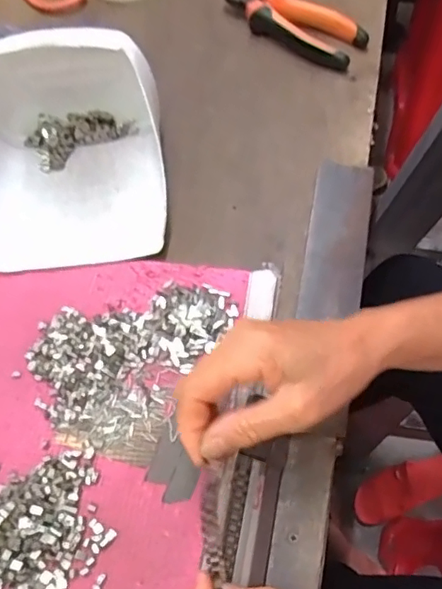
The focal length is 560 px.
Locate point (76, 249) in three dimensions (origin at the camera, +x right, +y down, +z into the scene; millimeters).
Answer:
(-114, -32, 490)

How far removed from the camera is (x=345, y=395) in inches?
11.91

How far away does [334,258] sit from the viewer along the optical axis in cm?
46.1

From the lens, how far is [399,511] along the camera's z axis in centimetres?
95.8

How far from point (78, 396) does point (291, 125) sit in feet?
1.033

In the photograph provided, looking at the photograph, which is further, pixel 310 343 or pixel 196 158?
pixel 196 158

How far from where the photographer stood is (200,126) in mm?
552

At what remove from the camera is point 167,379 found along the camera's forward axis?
1.357ft

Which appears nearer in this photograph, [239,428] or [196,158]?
[239,428]

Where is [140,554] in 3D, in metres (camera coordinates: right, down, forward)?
(-0.053, 0.170, 0.351)

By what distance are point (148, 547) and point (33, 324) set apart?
19.6 cm

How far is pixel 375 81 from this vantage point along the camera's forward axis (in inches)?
22.17

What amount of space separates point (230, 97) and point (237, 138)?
47 millimetres

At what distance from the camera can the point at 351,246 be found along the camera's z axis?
1.529 feet

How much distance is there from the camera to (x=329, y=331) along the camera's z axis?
0.316m

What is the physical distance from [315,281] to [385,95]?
1.344 metres

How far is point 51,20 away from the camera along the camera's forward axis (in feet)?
2.197

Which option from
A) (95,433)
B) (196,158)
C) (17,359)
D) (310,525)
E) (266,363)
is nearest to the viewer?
(266,363)

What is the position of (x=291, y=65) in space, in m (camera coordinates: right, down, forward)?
(0.073, -0.216, 0.586)

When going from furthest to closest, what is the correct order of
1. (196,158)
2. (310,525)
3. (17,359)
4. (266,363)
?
(196,158) → (17,359) → (310,525) → (266,363)

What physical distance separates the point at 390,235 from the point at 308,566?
79.8 cm

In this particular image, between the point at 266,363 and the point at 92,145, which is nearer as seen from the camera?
the point at 266,363

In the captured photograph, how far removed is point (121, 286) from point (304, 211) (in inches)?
6.50
